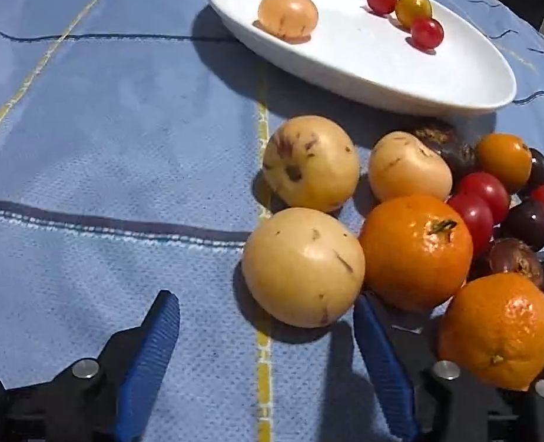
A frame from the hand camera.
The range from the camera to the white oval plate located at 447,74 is 10.1 inches.
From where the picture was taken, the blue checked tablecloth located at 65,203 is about 5.6 inches away.
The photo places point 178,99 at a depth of 7.6 inches.
